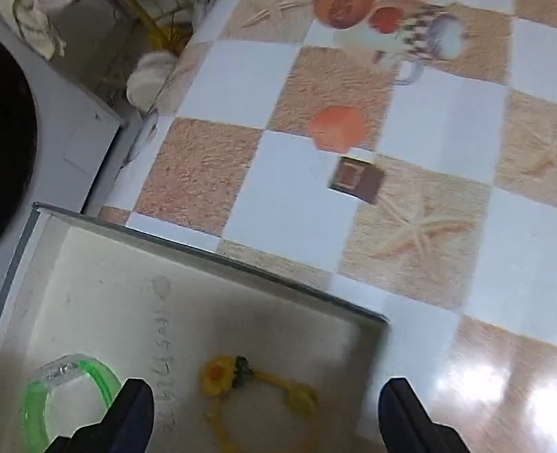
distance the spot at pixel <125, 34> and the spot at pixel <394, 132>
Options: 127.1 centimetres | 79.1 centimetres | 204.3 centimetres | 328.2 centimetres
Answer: 127.1 centimetres
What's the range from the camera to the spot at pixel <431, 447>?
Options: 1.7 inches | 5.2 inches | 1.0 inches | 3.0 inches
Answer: 3.0 inches
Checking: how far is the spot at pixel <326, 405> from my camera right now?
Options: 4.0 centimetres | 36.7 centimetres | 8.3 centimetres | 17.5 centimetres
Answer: 17.5 centimetres
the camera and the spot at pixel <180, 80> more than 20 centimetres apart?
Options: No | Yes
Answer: Yes
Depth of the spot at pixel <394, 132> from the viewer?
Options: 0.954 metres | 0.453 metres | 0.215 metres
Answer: 0.215 metres
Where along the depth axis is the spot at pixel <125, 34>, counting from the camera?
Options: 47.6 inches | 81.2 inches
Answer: 47.6 inches
